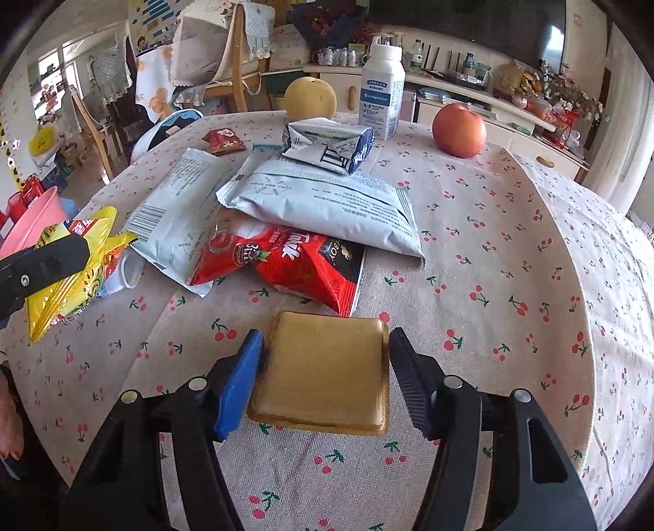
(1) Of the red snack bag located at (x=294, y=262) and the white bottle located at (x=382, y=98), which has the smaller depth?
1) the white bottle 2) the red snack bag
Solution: 2) the red snack bag
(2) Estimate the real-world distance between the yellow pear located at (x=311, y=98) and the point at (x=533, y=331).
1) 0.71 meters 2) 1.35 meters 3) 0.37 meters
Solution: 3) 0.37 meters
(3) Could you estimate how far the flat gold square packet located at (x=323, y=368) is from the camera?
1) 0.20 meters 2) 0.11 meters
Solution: 2) 0.11 meters
